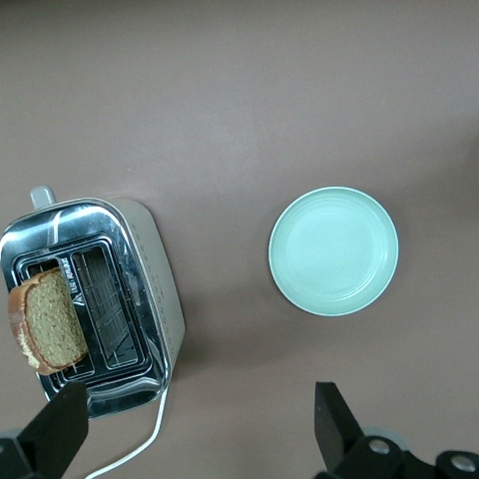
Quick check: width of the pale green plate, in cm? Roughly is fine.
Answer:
20 cm
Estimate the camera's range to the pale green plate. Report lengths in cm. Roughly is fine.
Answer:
60 cm
